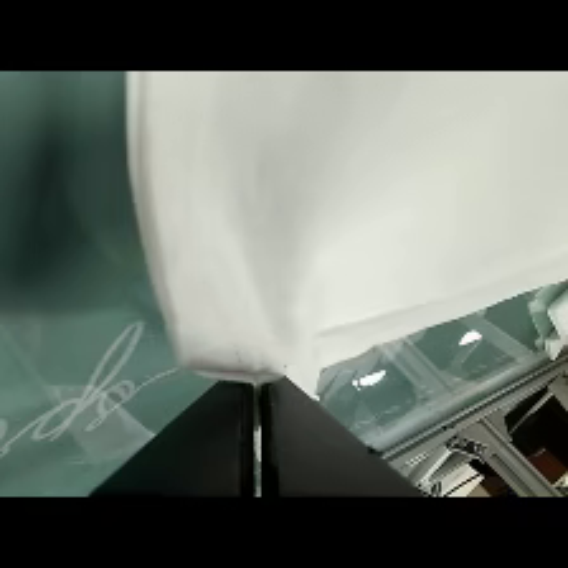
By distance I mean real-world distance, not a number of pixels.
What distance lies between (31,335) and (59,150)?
0.053 metres

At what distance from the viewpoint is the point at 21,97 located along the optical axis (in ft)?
0.363

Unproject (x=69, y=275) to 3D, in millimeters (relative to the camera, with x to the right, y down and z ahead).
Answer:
(-47, -5, 148)

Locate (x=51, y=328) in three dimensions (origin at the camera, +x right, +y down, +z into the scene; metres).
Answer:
(-0.055, 0.009, 0.156)

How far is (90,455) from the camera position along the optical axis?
0.211 m

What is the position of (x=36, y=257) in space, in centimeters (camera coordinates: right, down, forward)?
(-5.2, -0.8, 13.8)

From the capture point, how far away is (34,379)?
0.166m

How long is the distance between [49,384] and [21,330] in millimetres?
26

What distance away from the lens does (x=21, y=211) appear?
0.418 feet

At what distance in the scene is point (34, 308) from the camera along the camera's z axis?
0.148 meters

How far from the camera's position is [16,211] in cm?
12.7

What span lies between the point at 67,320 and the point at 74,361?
18mm

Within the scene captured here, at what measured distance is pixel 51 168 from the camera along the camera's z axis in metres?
0.125

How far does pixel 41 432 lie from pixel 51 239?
2.98 inches

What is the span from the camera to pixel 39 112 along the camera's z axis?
0.377ft

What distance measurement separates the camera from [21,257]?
0.135 m
